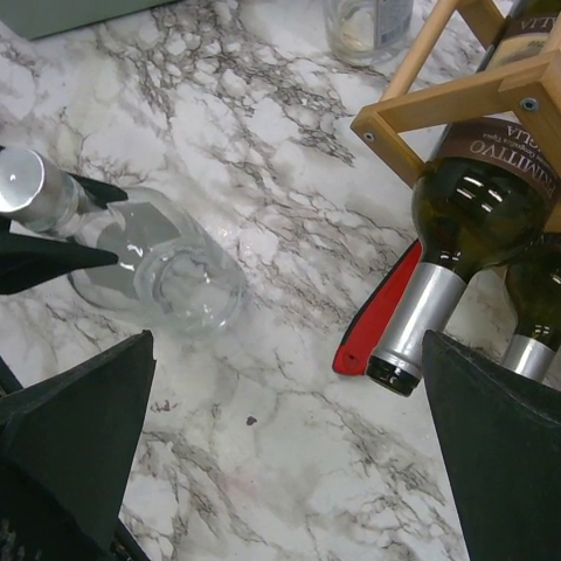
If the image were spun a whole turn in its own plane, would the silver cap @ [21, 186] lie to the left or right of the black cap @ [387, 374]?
left
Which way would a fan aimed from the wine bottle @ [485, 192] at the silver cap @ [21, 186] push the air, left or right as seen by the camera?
left
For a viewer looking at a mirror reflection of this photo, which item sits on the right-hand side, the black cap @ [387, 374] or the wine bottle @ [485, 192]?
the black cap
